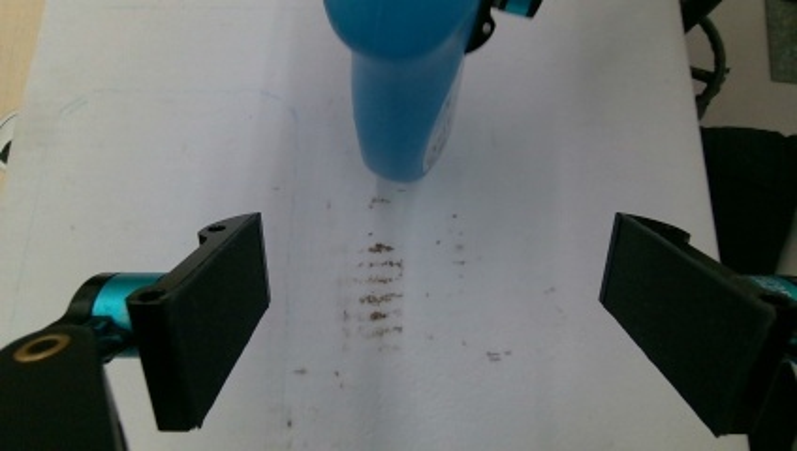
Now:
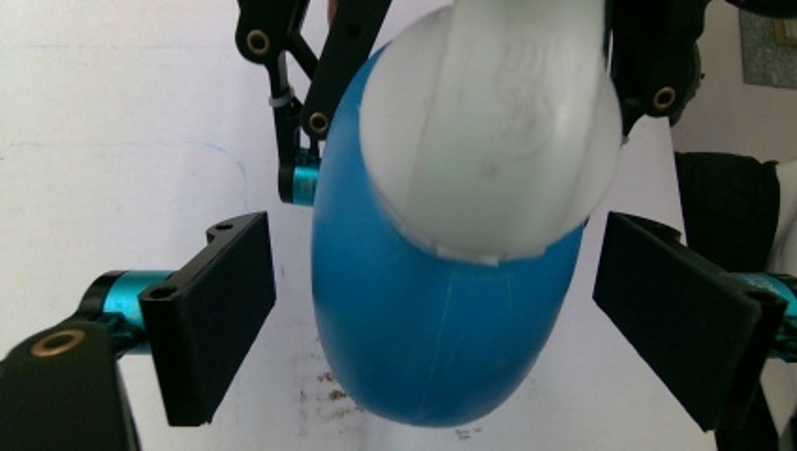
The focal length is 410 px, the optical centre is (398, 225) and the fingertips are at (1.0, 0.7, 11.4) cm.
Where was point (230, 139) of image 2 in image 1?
[283, 88]
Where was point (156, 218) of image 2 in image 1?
[216, 156]
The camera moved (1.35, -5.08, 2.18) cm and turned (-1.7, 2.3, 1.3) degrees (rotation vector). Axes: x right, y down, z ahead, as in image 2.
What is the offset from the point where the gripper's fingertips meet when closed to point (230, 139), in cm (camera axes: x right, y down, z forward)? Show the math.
In image 1: (283, 88)
Lens distortion: small
With the camera's turn undone = (283, 88) rotated by (1.7, -2.3, -1.3) degrees = (260, 75)
Disparity in y = 75 - 139 = -64 px
Pixels from centre = 75 - 225 = -150 px
Depth = (focal length × move down - pixels from centre × move ahead) / disparity = (410 × (-5.08) - (-150) × 2.18) / (-64) = (-2082.8 - (-327)) / (-64) = -1755.8 / (-64) = 27.4 cm
Right of the camera = (x - centre x) × depth / focal length = (230 - 398) × 27.4 / 410 = -11.2 cm
Down from the camera = (y - centre y) × depth / focal length = (139 - 225) × 27.4 / 410 = -5.7 cm
From the fingertips = (right, down, depth) - fingertips = (-11.2, -5.7, 27.4) - (1.0, 0.7, 11.4) = (-12.2, -6.4, 16.0) cm
Between the fingers? no
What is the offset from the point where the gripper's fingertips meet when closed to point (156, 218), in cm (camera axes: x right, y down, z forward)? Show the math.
In image 1: (216, 156)
Lens distortion: small
With the camera's turn undone = (216, 156) rotated by (1.7, -2.3, -1.3) degrees = (193, 146)
Disparity in y = 146 - 218 = -72 px
Pixels from centre = 146 - 225 = -79 px
Depth = (focal length × move down - pixels from centre × move ahead) / disparity = (410 × (-5.08) - (-79) × 2.18) / (-72) = (-2082.8 - (-172.22)) / (-72) = -1910.58 / (-72) = 26.5 cm
Right of the camera ≈ -15.8 cm
Down from the camera ≈ -0.4 cm
From the fingertips = (right, down, depth) - fingertips = (-15.8, -0.4, 26.5) - (1.0, 0.7, 11.4) = (-16.8, -1.1, 15.1) cm
Between the fingers? no
